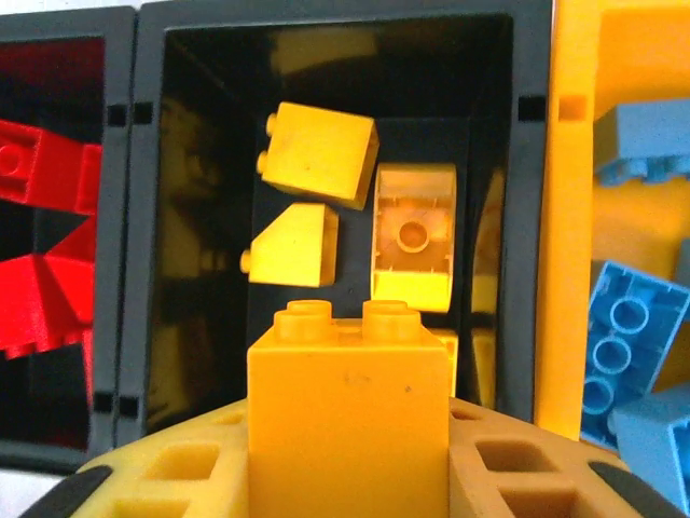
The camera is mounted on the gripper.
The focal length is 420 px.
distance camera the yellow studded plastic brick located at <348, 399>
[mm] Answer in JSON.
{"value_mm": 64}
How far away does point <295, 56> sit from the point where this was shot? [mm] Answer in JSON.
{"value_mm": 138}
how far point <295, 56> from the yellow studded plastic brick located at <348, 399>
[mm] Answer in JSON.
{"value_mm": 116}
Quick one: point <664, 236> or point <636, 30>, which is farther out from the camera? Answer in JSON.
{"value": "point <664, 236>"}
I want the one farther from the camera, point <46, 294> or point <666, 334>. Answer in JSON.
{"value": "point <46, 294>"}
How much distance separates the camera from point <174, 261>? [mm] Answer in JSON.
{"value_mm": 138}
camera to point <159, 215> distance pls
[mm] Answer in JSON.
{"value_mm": 129}
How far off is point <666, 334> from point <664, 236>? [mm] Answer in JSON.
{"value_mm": 45}
